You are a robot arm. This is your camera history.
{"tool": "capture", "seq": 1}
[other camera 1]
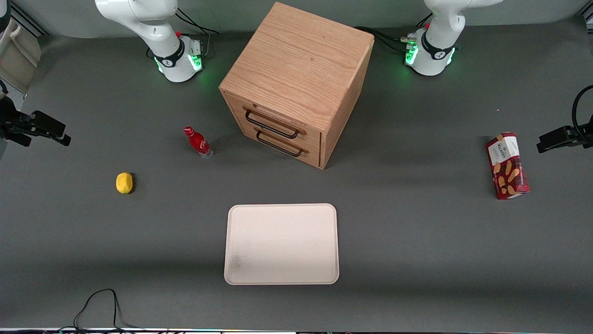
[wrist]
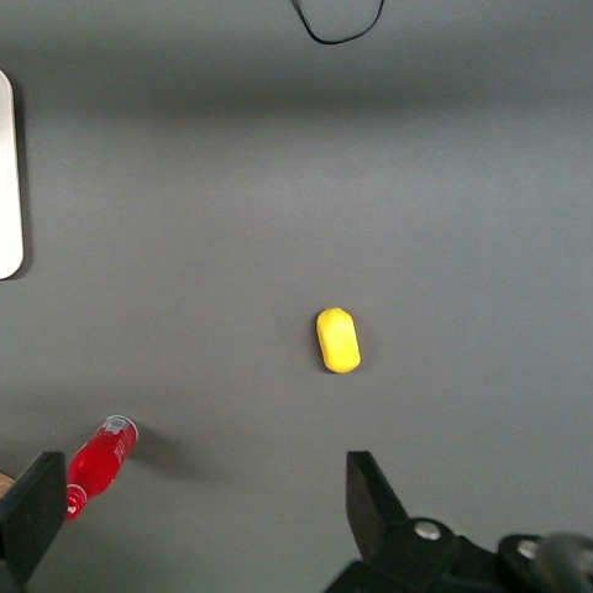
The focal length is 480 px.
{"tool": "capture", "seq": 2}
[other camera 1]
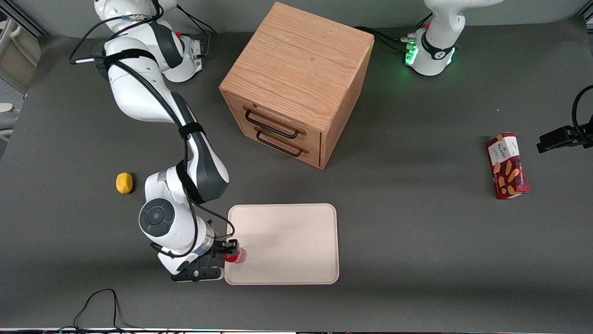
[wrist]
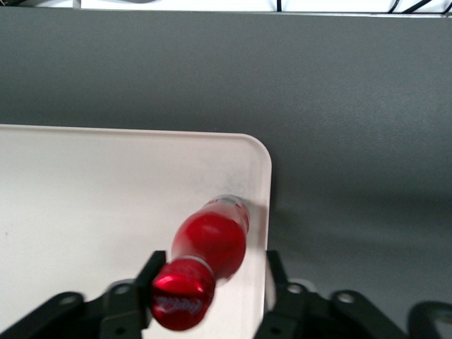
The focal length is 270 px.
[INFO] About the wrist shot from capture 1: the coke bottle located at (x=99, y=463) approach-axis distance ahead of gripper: 13.4 inches
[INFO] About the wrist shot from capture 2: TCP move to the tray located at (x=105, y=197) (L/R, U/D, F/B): left 5.2 inches; up 0.1 inches; forward 6.0 inches
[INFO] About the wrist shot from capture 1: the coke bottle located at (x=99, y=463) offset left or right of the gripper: left 5.3 inches
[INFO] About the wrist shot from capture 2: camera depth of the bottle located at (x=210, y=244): 6.6 inches
